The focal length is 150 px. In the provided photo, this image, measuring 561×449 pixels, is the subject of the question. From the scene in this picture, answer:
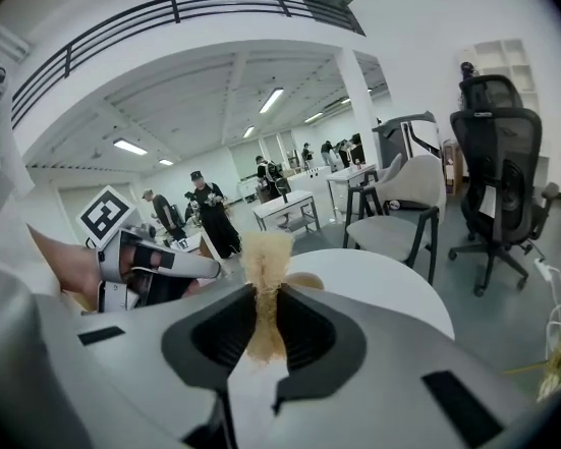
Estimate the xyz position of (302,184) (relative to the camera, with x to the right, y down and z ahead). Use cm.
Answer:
(65.3, -113.6, 429.8)

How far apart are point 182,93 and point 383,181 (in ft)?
9.702

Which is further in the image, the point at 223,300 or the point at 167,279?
the point at 167,279

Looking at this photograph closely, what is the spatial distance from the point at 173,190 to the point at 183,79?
3.958 m

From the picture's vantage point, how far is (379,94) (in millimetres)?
3280

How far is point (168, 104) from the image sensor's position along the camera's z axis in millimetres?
1724

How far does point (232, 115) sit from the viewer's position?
331.0 centimetres

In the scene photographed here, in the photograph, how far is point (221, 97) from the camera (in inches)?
89.74

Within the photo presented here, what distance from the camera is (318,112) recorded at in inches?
179.23

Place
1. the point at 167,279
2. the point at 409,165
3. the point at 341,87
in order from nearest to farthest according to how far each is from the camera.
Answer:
1. the point at 167,279
2. the point at 409,165
3. the point at 341,87

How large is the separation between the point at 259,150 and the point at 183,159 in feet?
8.485

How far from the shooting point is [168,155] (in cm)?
381.7

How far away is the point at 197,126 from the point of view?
121.94 inches

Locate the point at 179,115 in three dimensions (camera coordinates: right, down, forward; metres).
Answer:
(-2.006, -2.154, 2.245)

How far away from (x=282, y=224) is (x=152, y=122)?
311.9 centimetres

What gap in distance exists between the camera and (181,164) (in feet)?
14.130

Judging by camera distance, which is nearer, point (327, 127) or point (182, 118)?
point (182, 118)

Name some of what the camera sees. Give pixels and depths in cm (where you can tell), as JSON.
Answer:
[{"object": "bowl", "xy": [306, 282], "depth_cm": 33.9}, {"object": "round white table", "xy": [386, 290], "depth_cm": 28.1}, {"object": "scrubbing brush", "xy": [269, 260], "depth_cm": 10.2}, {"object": "black office chair", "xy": [498, 172]}]
